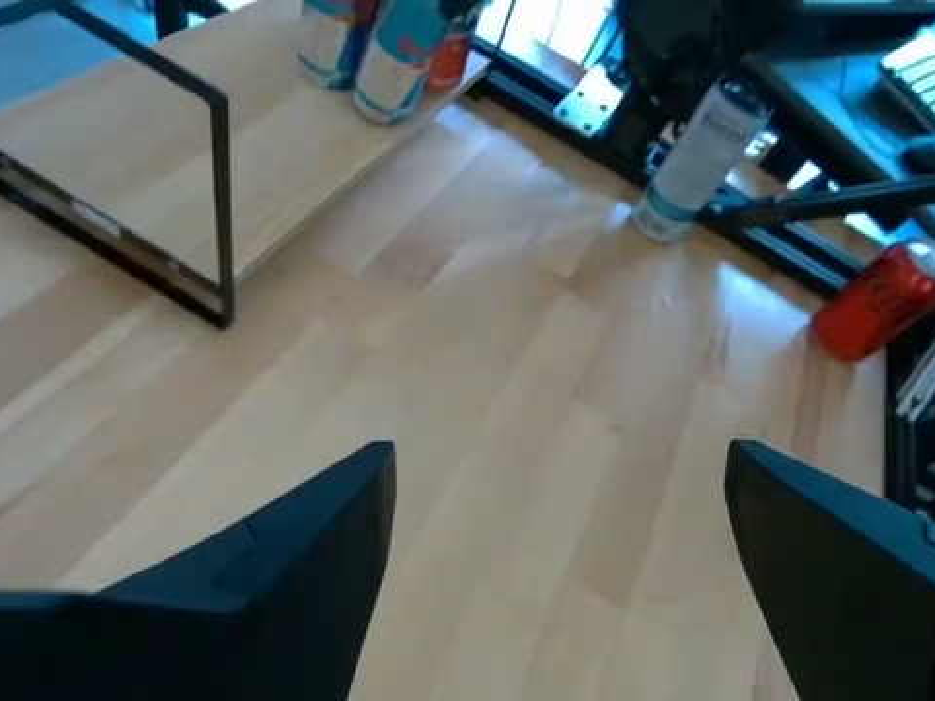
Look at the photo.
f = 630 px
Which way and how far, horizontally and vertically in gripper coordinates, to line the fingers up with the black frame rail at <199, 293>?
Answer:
left 20.4 cm, down 4.4 cm
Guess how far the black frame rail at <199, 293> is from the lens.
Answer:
approximately 40.7 cm
